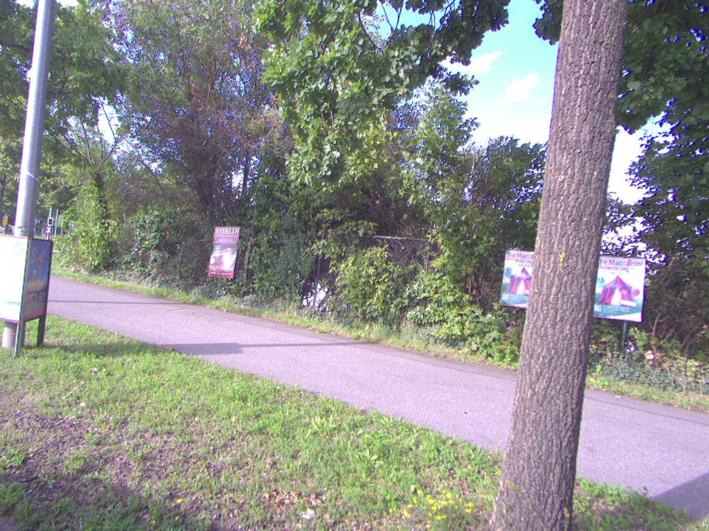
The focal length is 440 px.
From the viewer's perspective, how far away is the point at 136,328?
21.8 feet

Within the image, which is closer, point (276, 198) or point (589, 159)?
point (589, 159)

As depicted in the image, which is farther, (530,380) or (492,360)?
(492,360)

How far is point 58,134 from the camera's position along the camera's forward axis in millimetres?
8061

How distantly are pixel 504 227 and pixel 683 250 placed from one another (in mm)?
2474

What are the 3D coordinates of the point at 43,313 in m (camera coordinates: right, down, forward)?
(-3.67, 0.55, 4.97)

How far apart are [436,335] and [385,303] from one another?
1.15m

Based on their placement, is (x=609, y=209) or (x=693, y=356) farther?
(x=693, y=356)

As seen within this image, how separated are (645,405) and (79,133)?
14.9m

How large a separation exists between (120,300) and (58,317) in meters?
2.65

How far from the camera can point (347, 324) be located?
8.33 m

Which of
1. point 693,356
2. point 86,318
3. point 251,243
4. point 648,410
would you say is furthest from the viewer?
point 251,243

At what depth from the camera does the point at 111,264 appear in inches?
491

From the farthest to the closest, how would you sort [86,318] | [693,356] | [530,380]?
[86,318] → [693,356] → [530,380]

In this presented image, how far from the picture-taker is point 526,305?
698 centimetres

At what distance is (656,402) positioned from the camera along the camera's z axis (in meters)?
5.71

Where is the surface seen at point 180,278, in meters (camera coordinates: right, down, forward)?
(-4.40, 0.31, 10.82)

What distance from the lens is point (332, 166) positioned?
4.52 m

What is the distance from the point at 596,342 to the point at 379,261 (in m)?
6.09

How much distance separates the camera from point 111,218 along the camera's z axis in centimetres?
1303

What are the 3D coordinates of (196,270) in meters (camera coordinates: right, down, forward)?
(-4.07, 0.12, 11.05)

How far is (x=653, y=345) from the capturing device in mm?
6438

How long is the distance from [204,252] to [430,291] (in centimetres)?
671
